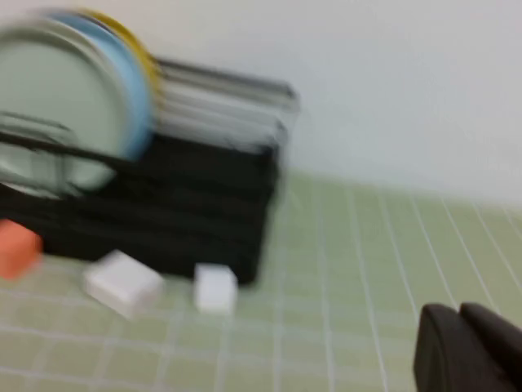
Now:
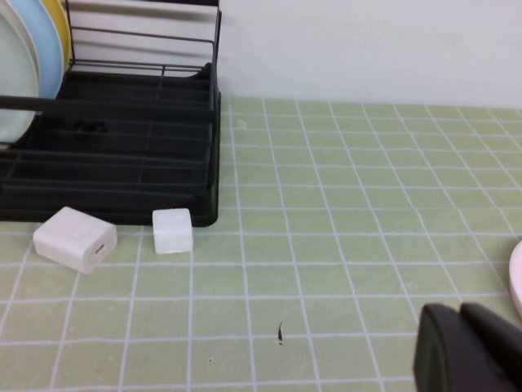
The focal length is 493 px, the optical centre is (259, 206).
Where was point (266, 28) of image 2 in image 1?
[326, 111]
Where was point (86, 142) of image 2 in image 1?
[146, 194]
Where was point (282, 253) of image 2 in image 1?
[317, 327]
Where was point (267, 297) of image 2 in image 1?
[297, 370]
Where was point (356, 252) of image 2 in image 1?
[390, 338]
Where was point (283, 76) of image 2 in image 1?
[337, 155]
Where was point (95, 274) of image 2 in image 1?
[136, 320]
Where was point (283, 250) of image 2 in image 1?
[318, 324]
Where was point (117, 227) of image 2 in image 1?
[162, 277]
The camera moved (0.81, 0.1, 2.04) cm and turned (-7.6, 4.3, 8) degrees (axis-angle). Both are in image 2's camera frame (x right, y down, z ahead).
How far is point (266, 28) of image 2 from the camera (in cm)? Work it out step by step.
Match in image 1: (326, 111)
Lens distortion: small
Without the rotation = (326, 111) rotated by (7.6, -4.3, -8) degrees = (272, 36)
Disparity in y = 36 - 28 = 8 px, too small to triangulate
Depth ~ 67.1 cm
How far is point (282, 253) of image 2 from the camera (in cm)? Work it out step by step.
Match in image 1: (317, 327)
Lens distortion: small
Without the rotation = (317, 327) rotated by (7.6, -4.3, -8) degrees = (290, 253)
Disparity in x = 290 - 282 = 8 px, too small to triangulate
Depth ~ 48.0 cm
